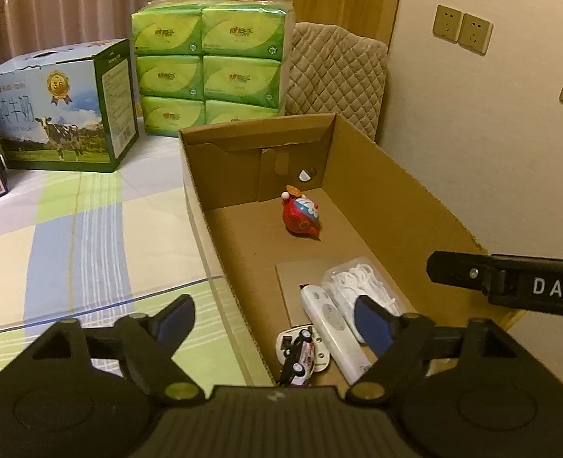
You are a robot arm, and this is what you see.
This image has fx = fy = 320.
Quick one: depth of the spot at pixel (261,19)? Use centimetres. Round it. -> 39 cm
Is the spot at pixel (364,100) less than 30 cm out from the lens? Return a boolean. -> false
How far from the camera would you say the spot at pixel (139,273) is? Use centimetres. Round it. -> 34 cm
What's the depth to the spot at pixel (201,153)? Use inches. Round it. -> 14 in
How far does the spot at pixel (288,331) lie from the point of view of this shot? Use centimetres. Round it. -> 29 cm
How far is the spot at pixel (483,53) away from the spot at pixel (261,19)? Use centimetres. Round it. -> 54 cm
